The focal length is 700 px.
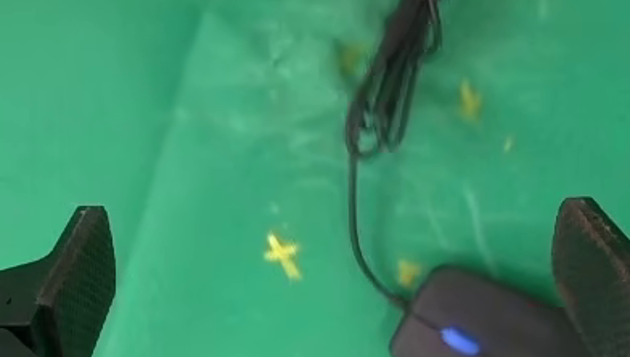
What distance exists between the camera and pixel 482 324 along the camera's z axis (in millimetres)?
289

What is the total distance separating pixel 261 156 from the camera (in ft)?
0.900

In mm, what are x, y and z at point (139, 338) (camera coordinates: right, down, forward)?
(-72, 65, 282)

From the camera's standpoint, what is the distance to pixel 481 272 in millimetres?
308

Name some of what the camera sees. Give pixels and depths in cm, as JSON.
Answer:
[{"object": "mouse", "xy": [492, 348], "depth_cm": 28.9}]

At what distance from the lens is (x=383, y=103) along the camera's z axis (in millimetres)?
279

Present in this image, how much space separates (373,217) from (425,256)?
0.098 feet

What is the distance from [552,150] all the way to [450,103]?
0.170ft

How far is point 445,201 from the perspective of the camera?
0.297m

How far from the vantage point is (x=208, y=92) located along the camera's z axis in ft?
0.865

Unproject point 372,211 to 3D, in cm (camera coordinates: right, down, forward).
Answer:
(2.3, 1.4, 29.1)

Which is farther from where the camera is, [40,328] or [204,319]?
[204,319]

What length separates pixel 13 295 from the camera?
0.361 feet

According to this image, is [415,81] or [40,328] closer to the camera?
[40,328]

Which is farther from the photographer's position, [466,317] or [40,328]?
[466,317]

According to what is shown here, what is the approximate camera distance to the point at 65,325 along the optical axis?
0.113m

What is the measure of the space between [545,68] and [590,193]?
0.061 m

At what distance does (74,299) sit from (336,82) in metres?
0.172
